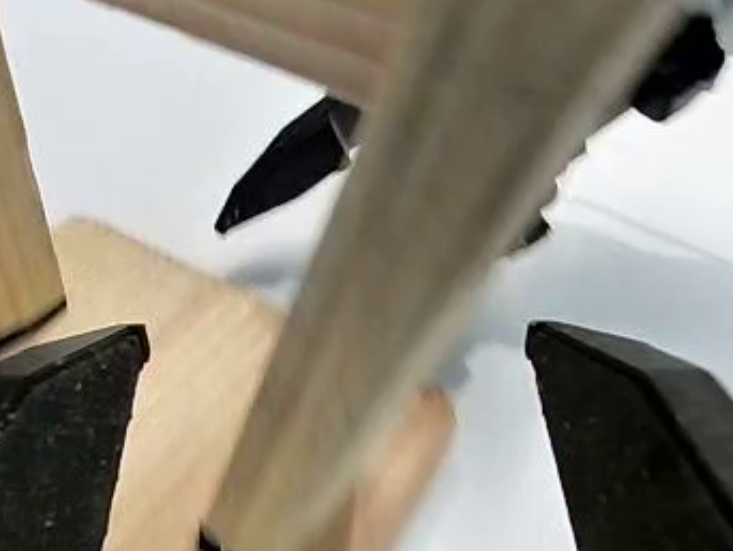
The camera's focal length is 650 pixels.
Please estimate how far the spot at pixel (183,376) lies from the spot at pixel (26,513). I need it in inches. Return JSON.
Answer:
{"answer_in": 5.3}
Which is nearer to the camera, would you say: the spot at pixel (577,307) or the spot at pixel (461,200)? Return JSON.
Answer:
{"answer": "spot at pixel (461,200)"}
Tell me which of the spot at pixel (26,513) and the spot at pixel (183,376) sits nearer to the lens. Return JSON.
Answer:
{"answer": "spot at pixel (26,513)"}
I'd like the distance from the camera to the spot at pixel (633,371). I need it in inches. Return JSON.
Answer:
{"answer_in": 2.9}
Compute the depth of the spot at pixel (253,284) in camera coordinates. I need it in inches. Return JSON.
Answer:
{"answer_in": 9.6}
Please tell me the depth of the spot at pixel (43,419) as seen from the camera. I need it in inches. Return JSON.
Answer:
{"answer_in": 2.6}
